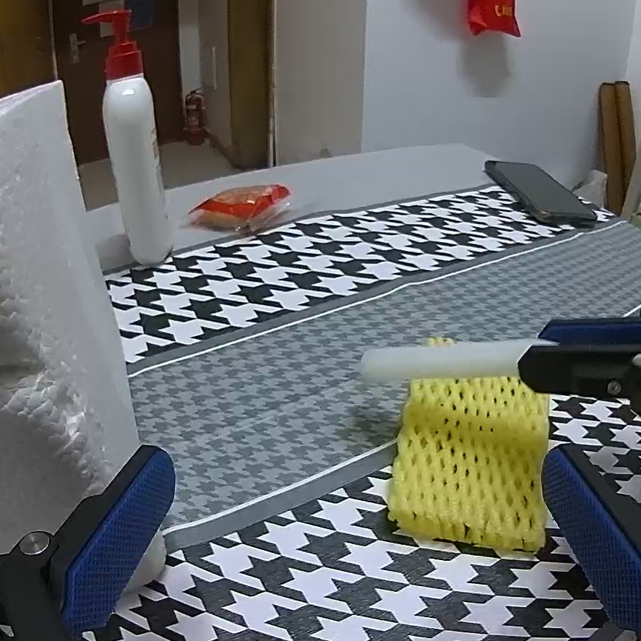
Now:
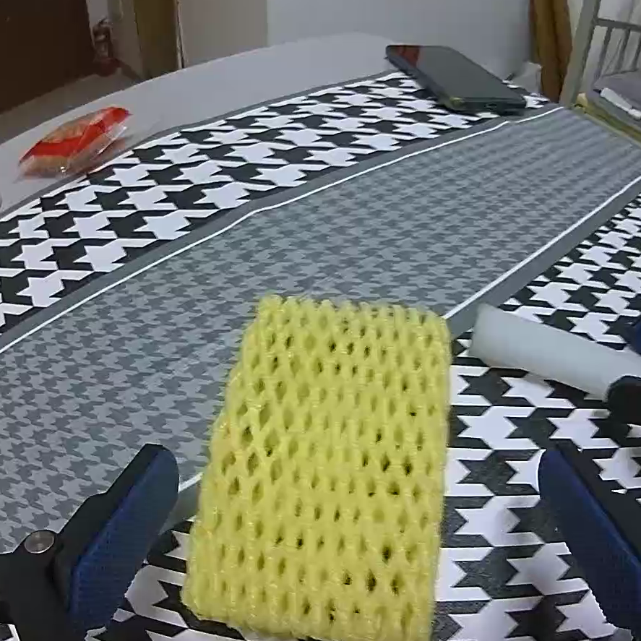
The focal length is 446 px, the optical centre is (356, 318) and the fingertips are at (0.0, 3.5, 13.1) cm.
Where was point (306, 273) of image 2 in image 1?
[450, 329]
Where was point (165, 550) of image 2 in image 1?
[362, 489]
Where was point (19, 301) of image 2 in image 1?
[215, 320]
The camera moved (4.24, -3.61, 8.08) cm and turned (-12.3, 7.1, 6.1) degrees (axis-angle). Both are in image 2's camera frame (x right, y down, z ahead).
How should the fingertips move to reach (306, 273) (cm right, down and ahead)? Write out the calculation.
Match in image 1: (450, 329)
Lens distortion: small
Without the rotation = (450, 329) rotated by (12.3, -7.1, -6.1) degrees = (390, 226)
Disparity in x = 390 - 306 = 84 px
Pixels from centre = 390 - 356 = 34 px
Depth = (focal length * move right - pixels from centre * move ahead) / disparity = (446 * 4.24 - 34 * 8.08) / 84 = (1891.04 - 274.72) / 84 = 1616.32 / 84 = 19.2 cm
Right of the camera = (x - centre x) * depth / focal length = (306 - 356) * 19.2 / 446 = -2.2 cm
Down from the camera = (y - centre y) * depth / focal length = (273 - 318) * 19.2 / 446 = -1.9 cm
Offset = (right, down, depth) - fingertips = (-2.2, -1.9, 19.2) - (0.0, 3.5, 13.1) = (-2.2, -5.4, 6.1) cm
Is that point where the fingertips would close? no
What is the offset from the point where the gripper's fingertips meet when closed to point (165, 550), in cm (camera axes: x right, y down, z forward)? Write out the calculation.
Match in image 1: (362, 489)
Lens distortion: too large to triangulate
Estimated depth ≈ 11.2 cm
Right of the camera ≈ -5.7 cm
Down from the camera ≈ 7.0 cm
Offset = (right, down, depth) - fingertips = (-5.7, 7.0, 11.2) - (0.0, 3.5, 13.1) = (-5.7, 3.5, -1.9) cm
Is that point where the fingertips would close? no
